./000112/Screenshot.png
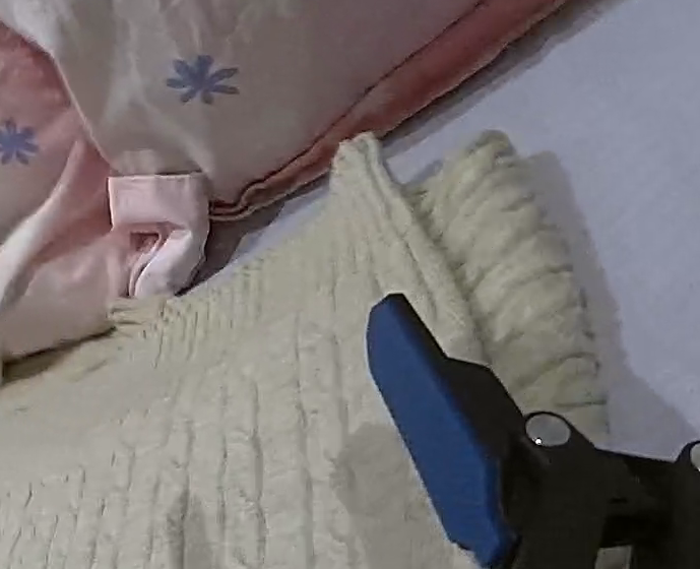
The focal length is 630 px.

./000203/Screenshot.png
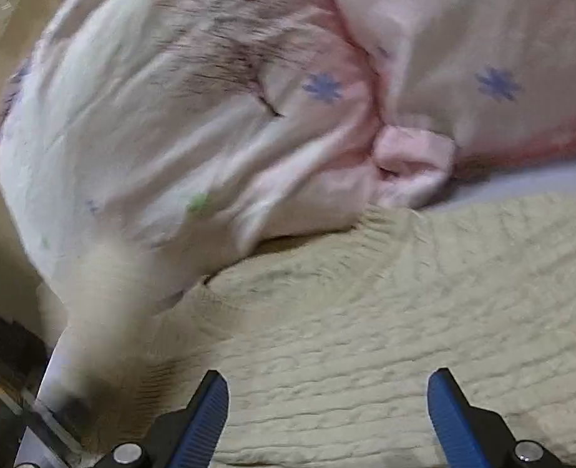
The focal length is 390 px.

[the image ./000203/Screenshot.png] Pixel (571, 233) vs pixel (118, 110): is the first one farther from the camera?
No

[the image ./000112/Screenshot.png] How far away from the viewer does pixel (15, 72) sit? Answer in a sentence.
I'd estimate 9.8 inches.

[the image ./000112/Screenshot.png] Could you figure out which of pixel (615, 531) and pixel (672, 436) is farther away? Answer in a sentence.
Pixel (672, 436) is farther.

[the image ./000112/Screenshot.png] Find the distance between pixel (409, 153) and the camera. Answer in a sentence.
It's about 8.6 inches away.

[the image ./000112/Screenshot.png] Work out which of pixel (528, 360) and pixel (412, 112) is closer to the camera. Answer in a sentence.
The nearer one is pixel (528, 360).

